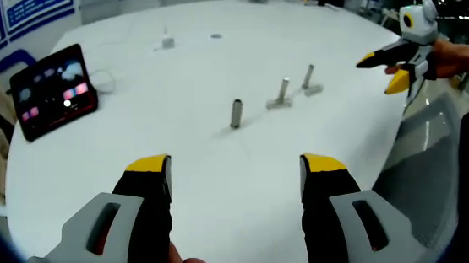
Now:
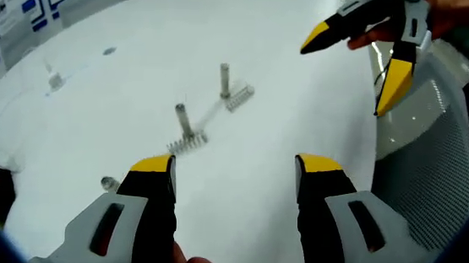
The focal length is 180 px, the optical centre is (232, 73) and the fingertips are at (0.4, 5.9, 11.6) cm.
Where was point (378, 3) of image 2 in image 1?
[407, 47]
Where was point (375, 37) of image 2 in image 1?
[399, 67]
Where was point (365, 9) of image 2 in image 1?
[398, 49]
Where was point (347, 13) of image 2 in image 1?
[387, 49]
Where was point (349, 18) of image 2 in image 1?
[387, 52]
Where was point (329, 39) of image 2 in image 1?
[373, 62]
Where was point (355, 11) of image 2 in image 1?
[392, 49]
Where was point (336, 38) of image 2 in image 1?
[377, 63]
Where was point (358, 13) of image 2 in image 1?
[394, 51]
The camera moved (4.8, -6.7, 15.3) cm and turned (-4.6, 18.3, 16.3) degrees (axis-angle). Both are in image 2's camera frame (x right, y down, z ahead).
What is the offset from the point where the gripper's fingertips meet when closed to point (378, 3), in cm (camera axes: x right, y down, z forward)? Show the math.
Match in image 1: (407, 47)
Lens distortion: too large to triangulate
Depth by eye ≈ 14.4 cm
Right of the camera ≈ 16.7 cm
Down from the camera ≈ -8.0 cm
From the fingertips = (right, down, depth) - fingertips = (16.7, -8.0, 14.4) - (0.4, 5.9, 11.6) = (16.3, -13.9, 2.8) cm
Between the fingers? no
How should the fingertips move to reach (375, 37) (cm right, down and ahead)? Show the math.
Match in image 1: (399, 67)
Lens distortion: too large to triangulate
Depth by eye ≈ 16.5 cm
Right of the camera ≈ 17.5 cm
Down from the camera ≈ -4.4 cm
From the fingertips = (right, down, depth) - fingertips = (17.5, -4.4, 16.5) - (0.4, 5.9, 11.6) = (17.1, -10.3, 4.9) cm
Between the fingers? no
